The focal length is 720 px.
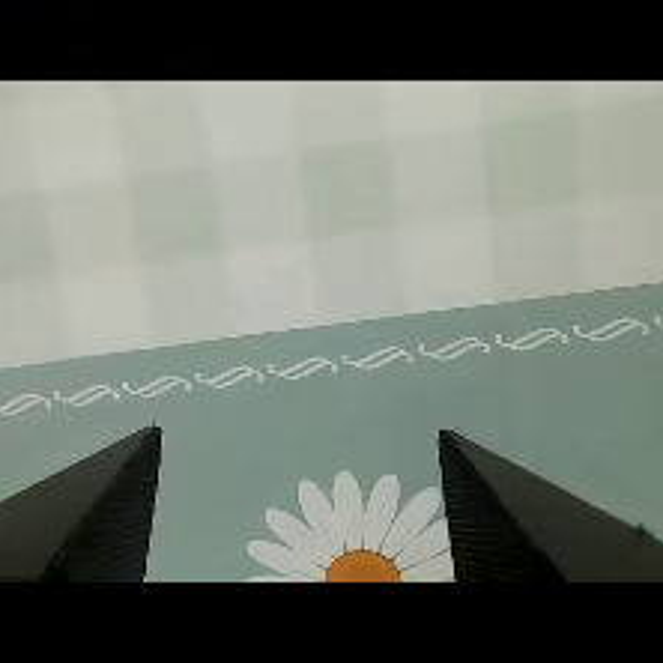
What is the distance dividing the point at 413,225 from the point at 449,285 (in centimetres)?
3.1

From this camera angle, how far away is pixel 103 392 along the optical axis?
0.340m

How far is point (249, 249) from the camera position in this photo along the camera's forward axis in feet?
1.059

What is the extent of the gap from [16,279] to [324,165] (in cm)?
15.2

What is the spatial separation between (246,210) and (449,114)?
96 millimetres

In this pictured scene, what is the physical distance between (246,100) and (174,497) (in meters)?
0.190

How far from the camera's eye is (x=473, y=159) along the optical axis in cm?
31.0

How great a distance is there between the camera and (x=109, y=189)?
1.048 ft

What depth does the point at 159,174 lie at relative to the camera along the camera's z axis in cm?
31.7

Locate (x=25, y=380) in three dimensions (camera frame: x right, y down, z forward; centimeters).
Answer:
(-14.7, 2.4, 34.0)

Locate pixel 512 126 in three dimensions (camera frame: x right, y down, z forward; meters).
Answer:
(0.076, -0.086, 0.307)

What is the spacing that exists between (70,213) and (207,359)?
0.091m

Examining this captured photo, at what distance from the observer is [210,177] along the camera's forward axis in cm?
31.7

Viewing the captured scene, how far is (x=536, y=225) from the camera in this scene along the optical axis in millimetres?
315

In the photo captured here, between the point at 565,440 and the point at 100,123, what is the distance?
254mm

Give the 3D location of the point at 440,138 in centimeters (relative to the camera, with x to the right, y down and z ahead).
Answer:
(4.6, -8.2, 30.9)

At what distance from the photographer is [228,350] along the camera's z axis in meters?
0.333

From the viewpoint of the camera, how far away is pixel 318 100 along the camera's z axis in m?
0.308
